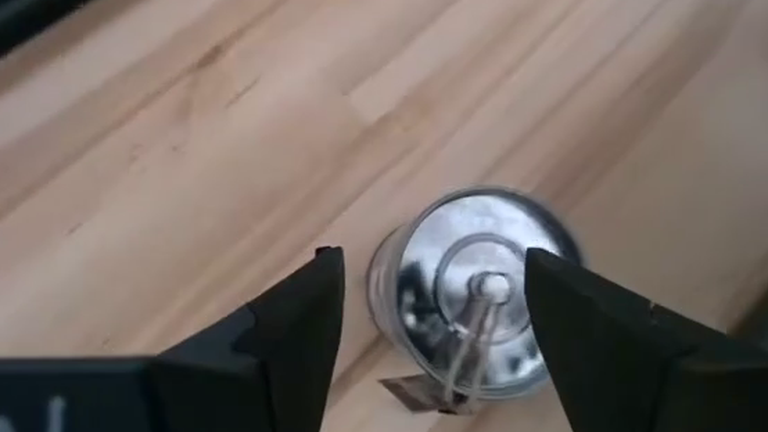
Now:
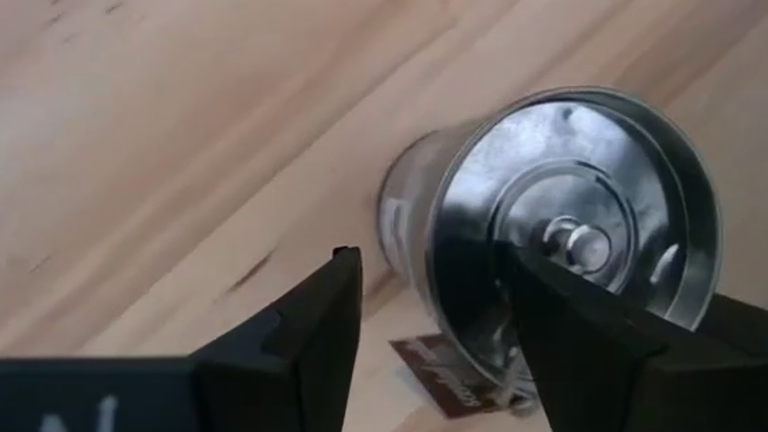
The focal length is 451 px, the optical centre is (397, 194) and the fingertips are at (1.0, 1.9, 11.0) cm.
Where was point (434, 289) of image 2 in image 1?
[402, 324]
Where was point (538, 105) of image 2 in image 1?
[460, 203]
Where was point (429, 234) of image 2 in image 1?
[394, 284]
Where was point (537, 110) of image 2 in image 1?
[460, 201]
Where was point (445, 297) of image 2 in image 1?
[410, 330]
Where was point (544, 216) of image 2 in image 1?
[471, 270]
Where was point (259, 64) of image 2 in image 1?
[275, 181]
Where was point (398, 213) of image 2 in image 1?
[378, 277]
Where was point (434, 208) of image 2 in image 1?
[396, 266]
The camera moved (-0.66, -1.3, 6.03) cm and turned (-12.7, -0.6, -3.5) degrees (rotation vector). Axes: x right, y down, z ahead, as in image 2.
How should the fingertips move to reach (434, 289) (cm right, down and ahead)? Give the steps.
Match in image 1: (402, 324)
Lens distortion: small
With the camera's turn undone = (402, 324) rotated by (12.7, 0.6, 3.5) degrees = (402, 221)
Disparity in y = 221 - 289 = -68 px
Pixels from centre = 221 - 194 = 27 px
Depth = (focal length × move down - pixels from centre × move ahead) / disparity = (451 × (-1.3) - 27 × 6.03) / (-68) = (-586.3 - 162.81) / (-68) = -749.11 / (-68) = 11.0 cm
Right of the camera = (x - centre x) × depth / focal length = (434 - 397) × 11.0 / 451 = 0.9 cm
Down from the camera = (y - centre y) × depth / focal length = (289 - 194) × 11.0 / 451 = 2.3 cm
From the fingertips = (right, down, depth) - fingertips = (0.9, 2.3, 11.0) - (1.0, 1.9, 11.0) = (-0.1, 0.4, 0.0) cm
Would the fingertips close on that exact spot? yes
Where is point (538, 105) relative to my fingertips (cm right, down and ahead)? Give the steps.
Match in image 1: (460, 203)
Lens distortion: small
With the camera's turn undone = (460, 203) rotated by (12.7, 0.6, 3.5) degrees = (469, 106)
Disparity in x = 469 - 538 = -69 px
Pixels from centre = 469 - 397 = 72 px
Depth = (focal length × move right - pixels from centre × move ahead) / disparity = (451 × (-0.66) - 72 × 6.03) / (-69) = (-297.66 - 434.16) / (-69) = -731.82 / (-69) = 10.6 cm
Right of the camera = (x - centre x) × depth / focal length = (538 - 397) × 10.6 / 451 = 3.3 cm
Down from the camera = (y - centre y) × depth / focal length = (105 - 194) × 10.6 / 451 = -2.1 cm
From the fingertips = (right, down, depth) - fingertips = (3.3, -2.1, 10.6) - (1.0, 1.9, 11.0) = (2.3, -4.0, -0.4) cm
Would the fingertips close on that exact spot? no
